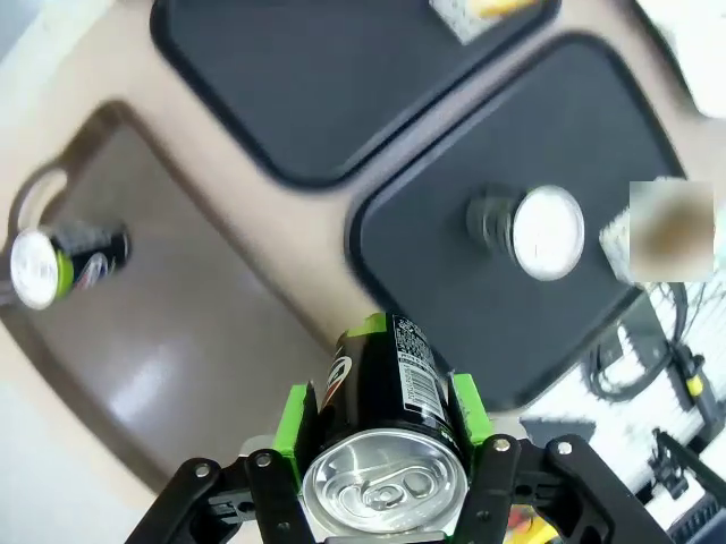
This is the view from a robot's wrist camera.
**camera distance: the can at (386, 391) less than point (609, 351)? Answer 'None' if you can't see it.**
yep

